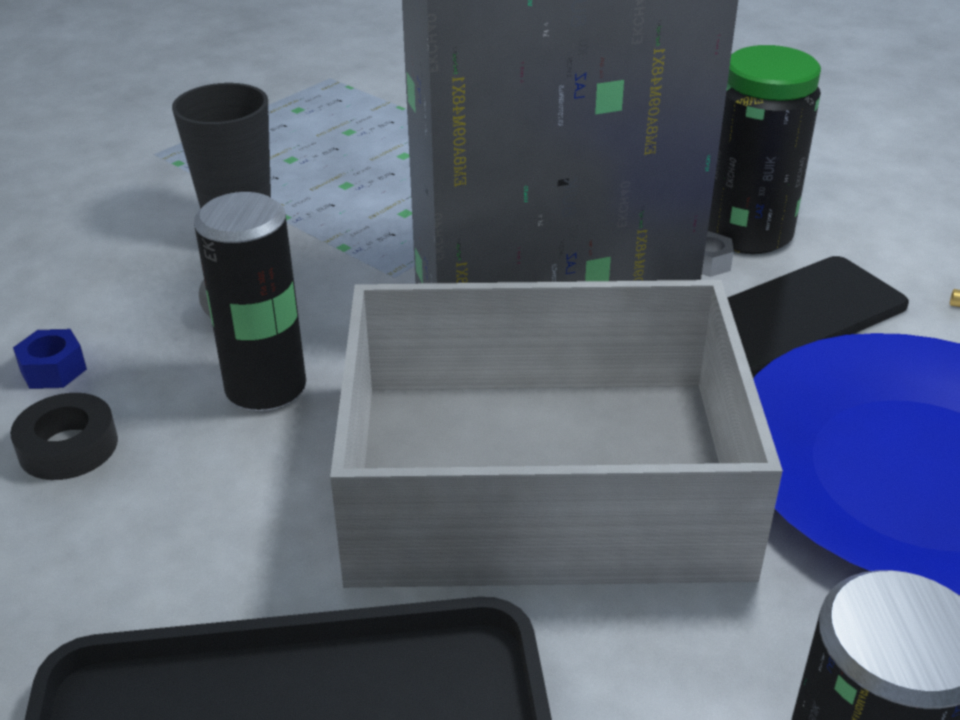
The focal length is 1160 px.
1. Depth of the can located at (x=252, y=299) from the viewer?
68.1cm
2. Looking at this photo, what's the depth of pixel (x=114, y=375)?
76.9cm
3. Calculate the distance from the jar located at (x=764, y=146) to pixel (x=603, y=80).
18.2cm
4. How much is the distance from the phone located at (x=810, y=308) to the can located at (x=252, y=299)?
38.8cm
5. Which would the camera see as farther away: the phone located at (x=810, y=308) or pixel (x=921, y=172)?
pixel (x=921, y=172)
